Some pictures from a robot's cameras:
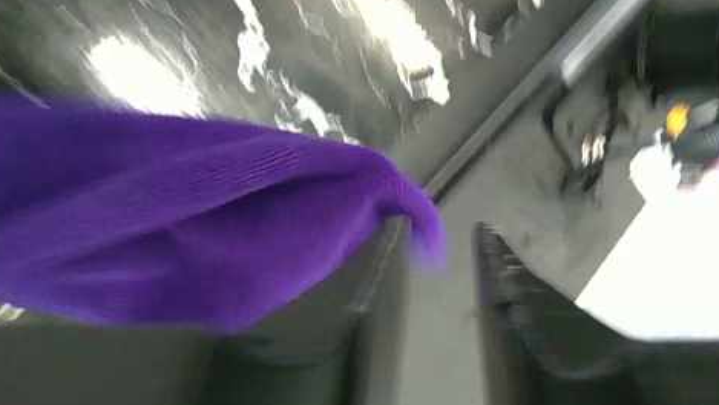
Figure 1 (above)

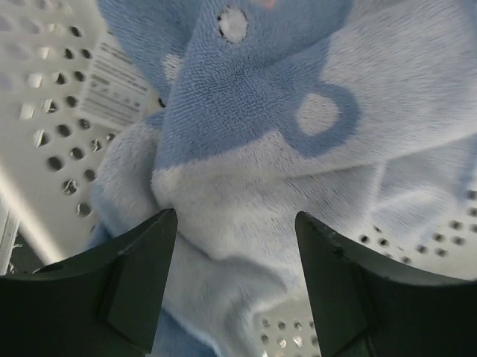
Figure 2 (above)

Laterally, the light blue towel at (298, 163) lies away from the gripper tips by 2.9 cm right.
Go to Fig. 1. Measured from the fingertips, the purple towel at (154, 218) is 12.4 cm away.
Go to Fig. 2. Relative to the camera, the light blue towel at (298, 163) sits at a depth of 13.7 cm.
